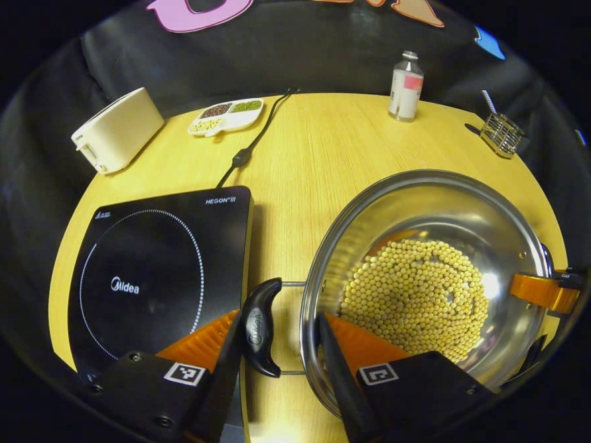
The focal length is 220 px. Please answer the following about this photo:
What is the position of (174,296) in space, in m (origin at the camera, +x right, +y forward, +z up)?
(-0.098, 0.143, -0.070)

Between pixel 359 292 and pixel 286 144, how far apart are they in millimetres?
263

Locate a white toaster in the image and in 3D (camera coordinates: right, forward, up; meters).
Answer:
(118, 130), at (-0.371, 0.291, 0.225)

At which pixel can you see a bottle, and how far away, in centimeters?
(406, 87), 27.0 centimeters

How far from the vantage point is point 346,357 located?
8.1 centimetres

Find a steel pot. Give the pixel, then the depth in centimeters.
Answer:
[456, 210], 16.8 centimeters

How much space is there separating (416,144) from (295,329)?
35.3cm

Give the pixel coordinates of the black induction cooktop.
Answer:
(152, 283)

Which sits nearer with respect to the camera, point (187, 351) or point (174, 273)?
point (187, 351)

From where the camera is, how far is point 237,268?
15.6cm

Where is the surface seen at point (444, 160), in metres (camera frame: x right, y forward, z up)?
(0.246, 0.272, 0.116)

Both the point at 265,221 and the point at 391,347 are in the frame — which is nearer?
the point at 391,347

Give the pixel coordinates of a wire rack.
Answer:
(501, 134)

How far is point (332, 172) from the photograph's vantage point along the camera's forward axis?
0.889 ft

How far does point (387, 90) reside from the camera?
1.306 ft

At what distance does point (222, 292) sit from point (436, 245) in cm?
21.0

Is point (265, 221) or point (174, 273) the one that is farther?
point (265, 221)

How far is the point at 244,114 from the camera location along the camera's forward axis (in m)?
0.373

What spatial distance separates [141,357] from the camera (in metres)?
0.055

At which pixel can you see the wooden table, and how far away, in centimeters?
[324,144], 30.7 centimeters

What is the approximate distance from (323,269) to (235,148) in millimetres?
291

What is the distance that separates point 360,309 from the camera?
16.7 centimetres

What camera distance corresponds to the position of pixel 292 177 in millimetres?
273
